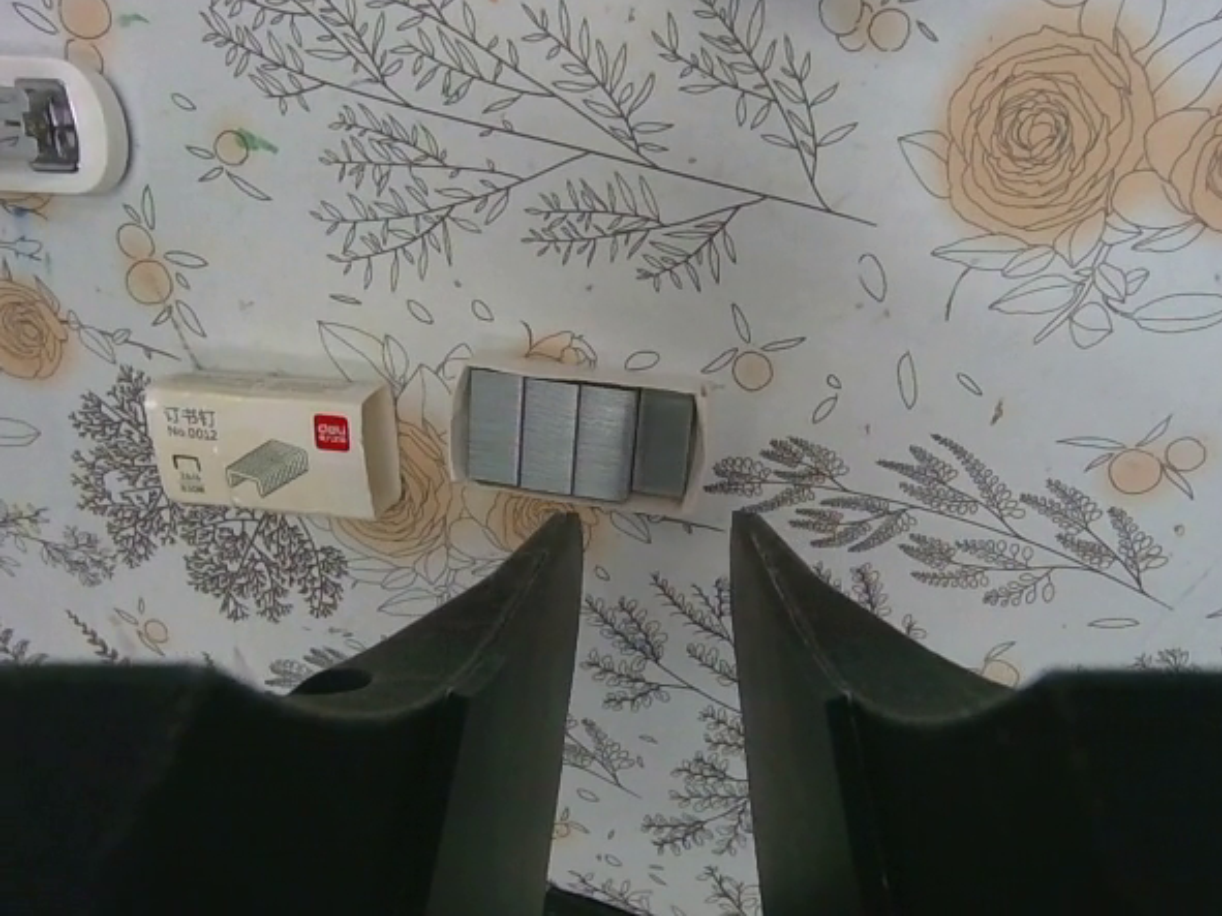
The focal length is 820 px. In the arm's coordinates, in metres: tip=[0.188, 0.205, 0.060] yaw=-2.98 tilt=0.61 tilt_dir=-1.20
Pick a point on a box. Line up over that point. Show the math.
Box: at (259, 441)
Where the gripper would land: (681, 468)
Offset right in the image ~ -0.098 m
Offset up in the image ~ 0.005 m
Image right, in the arm's axes = (cos(yaw), sin(yaw)) = (cos(-2.98), sin(-2.98)) = (-0.987, -0.161)
Image up, in the arm's axes = (-sin(yaw), cos(yaw)) = (0.161, -0.987)
Move = offset right * image right + offset up * image up = -0.098 * (-0.987, -0.161) + 0.005 * (0.161, -0.987) = (0.098, 0.011) m
New position = tip + move = (0.188, 0.205) + (0.098, 0.011) = (0.286, 0.216) m
Distance to move = sqrt(0.098**2 + 0.011**2) = 0.099 m
Lined up to begin with (within 0.02 m)? 0.099 >= 0.02, so no
